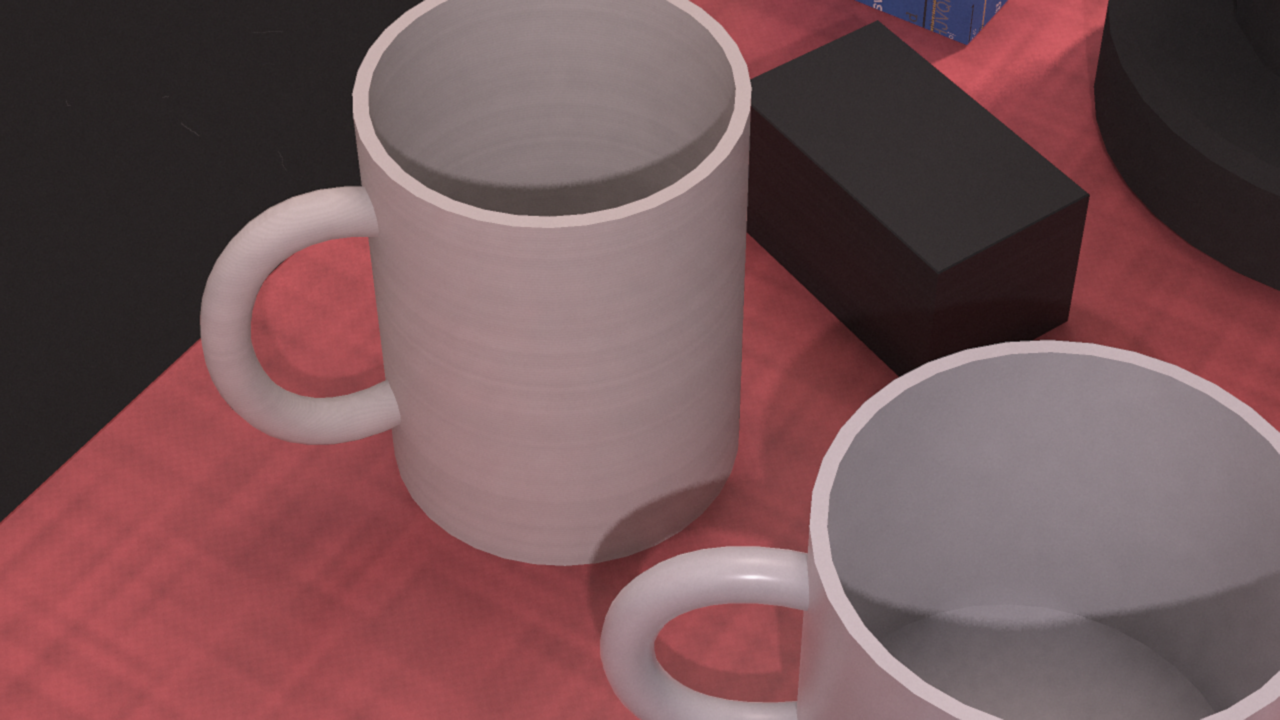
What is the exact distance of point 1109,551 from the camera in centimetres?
47.8

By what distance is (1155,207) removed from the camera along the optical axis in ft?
1.888

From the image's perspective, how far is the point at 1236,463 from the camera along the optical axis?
439 millimetres

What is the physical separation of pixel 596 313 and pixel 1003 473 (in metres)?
0.085

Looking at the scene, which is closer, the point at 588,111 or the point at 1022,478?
the point at 1022,478

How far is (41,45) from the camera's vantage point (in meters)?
2.070

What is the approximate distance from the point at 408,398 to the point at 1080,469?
137 mm

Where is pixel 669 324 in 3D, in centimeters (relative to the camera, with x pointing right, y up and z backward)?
(0.6, 0.7, -46.8)

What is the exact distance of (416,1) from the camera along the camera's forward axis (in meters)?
2.108

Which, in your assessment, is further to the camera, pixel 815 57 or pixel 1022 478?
pixel 815 57

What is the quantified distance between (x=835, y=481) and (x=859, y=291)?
12.7 centimetres

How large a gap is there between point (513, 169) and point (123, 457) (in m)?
0.107

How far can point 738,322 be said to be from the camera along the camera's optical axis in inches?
19.56

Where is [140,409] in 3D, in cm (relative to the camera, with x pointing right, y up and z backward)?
(-11.2, -1.1, -54.2)

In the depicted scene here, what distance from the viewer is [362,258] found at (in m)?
0.575

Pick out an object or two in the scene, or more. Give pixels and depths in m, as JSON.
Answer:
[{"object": "mug", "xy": [531, 322], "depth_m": 0.457}]

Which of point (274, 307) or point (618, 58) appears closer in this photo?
point (618, 58)

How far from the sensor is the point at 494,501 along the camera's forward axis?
1.637 feet
